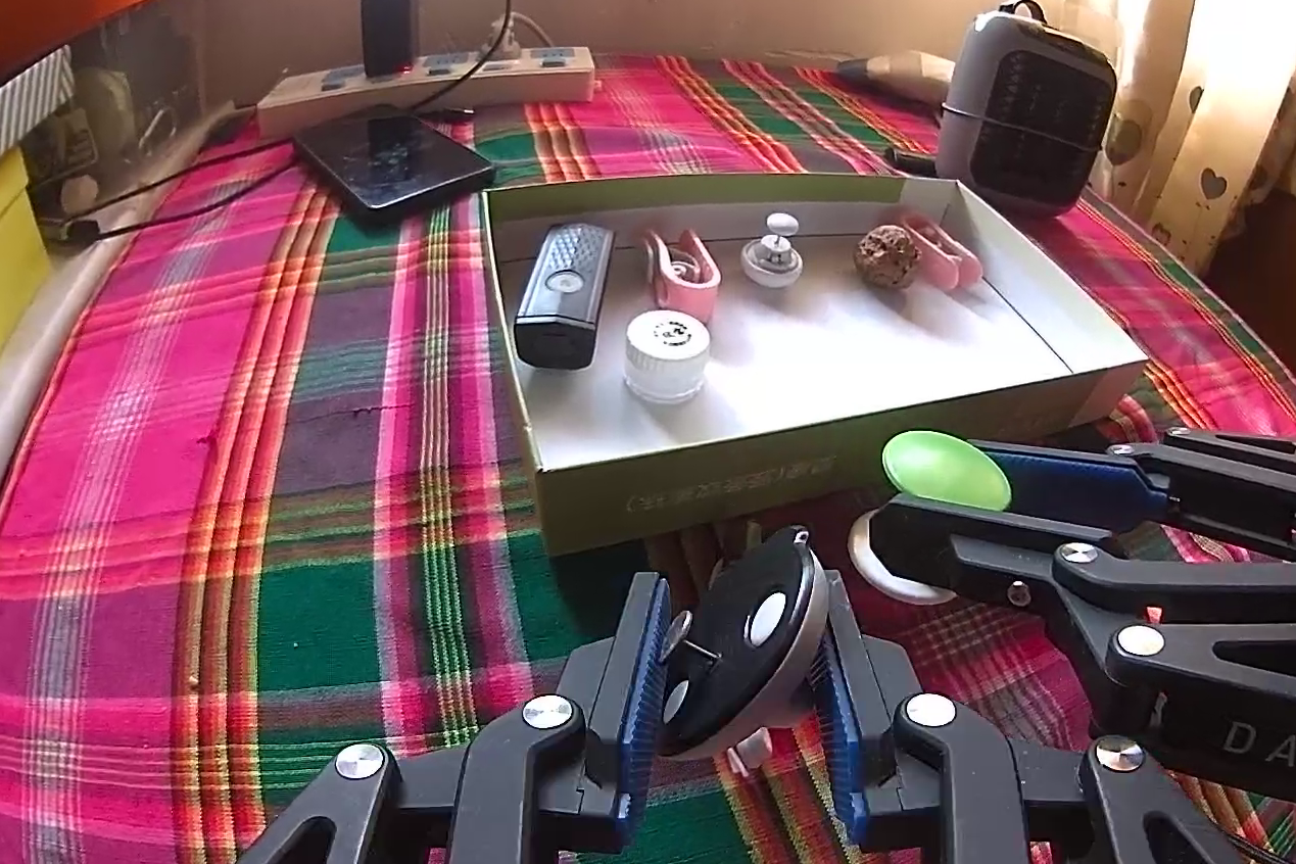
(1) camera-relative depth of the power strip versus the black remote: closer or farther?
Solution: Farther.
(2) To get the phone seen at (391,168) to the horizontal middle of the wrist-camera image, which way does it need to be moved sideways?
Solution: Right.
(3) In the picture, would the white cap seen at (664,370) be moved right or left to get to the phone?
Solution: Left.
(4) With respect to the power strip seen at (562,70), what is the relative position of the phone seen at (391,168) along the camera's left/right, up/down and forward/back axes? [metres]
Solution: Left: 0.062 m, down: 0.112 m, back: 0.099 m.
